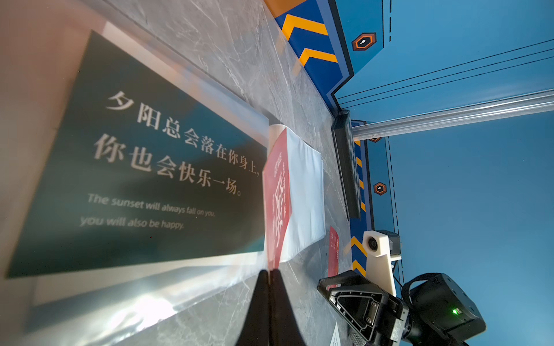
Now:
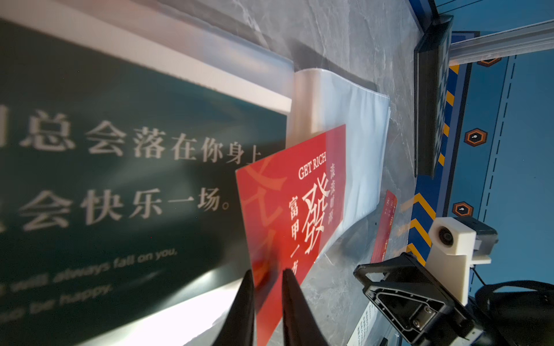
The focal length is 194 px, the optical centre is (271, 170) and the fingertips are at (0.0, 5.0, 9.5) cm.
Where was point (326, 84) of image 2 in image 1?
[286, 134]
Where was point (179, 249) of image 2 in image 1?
[215, 213]
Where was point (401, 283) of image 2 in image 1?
[353, 286]
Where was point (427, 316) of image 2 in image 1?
[374, 309]
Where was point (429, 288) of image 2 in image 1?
[371, 286]
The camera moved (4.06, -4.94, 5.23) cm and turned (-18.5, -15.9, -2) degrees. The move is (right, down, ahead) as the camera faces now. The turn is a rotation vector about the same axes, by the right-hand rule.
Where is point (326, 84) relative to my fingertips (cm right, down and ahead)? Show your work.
In image 1: (286, 134)
Lens distortion: small
Without the rotation = (286, 134) rotated by (18.5, 15.9, 2) degrees = (352, 58)
Shift in x = 352 - 326 = 26 px
Pixels from centre = 352 - 271 = 81 px
Depth = (focal length * move right - pixels from centre * move ahead) / shift = (194 * 4.06 - 81 * 5.23) / 26 = (787.64 - 423.63) / 26 = 364.01 / 26 = 14.0 cm
Right of the camera ≈ 4.0 cm
Down from the camera ≈ -5.8 cm
Offset = (right, down, depth) - fingertips = (4.0, -5.8, 14.0) - (0.0, 5.0, 9.5) = (4.0, -10.8, 4.5) cm
Between the fingers? no
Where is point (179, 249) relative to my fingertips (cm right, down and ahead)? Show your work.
In image 1: (215, 213)
Lens distortion: small
Without the rotation = (215, 213) rotated by (18.5, 15.9, 2) degrees = (271, 148)
Shift in y = 148 - 249 = -101 px
Pixels from centre = 148 - 170 = -22 px
Depth = (focal length * move down - pixels from centre * move ahead) / shift = (194 * (-4.94) - (-22) * 5.23) / (-101) = (-958.36 - (-115.06)) / (-101) = -843.3 / (-101) = 8.3 cm
Right of the camera ≈ -4.0 cm
Down from the camera ≈ 3.2 cm
Offset = (right, down, depth) - fingertips = (-4.0, 3.2, 8.3) - (0.0, 5.0, 9.5) = (-4.0, -1.8, -1.2) cm
Between the fingers? no
